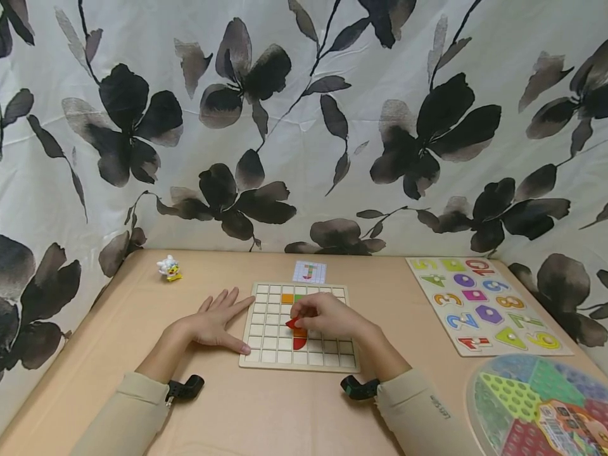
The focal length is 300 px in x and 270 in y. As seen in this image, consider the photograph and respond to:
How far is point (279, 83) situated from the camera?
0.51 meters

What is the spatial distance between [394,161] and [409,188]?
0.287 ft

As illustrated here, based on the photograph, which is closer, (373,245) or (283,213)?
(283,213)

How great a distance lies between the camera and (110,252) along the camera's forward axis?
0.59m

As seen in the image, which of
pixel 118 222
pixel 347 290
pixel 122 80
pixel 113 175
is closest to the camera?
pixel 122 80

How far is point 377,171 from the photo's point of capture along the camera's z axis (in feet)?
2.02

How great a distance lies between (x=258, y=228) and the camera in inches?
28.49

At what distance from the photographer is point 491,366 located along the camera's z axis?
0.57 meters

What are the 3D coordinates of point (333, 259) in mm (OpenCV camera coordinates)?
(78, 95, 805)

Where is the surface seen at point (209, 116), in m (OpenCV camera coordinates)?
(-0.168, -0.222, 0.515)

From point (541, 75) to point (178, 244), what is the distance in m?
0.83

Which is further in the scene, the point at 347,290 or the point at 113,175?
the point at 347,290

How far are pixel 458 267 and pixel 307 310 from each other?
45.5cm

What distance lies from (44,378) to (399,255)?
807mm

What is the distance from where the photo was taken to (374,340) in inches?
18.61

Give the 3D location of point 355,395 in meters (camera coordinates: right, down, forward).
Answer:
(0.080, 0.292, 0.474)

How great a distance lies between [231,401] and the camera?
46.7cm

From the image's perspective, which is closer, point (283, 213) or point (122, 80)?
point (122, 80)

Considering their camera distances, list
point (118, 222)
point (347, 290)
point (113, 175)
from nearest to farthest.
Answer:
point (113, 175), point (118, 222), point (347, 290)

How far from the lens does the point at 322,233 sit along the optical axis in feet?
2.44

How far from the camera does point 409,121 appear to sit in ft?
1.79

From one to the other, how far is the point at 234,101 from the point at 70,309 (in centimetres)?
50.3

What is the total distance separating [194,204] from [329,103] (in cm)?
37.8
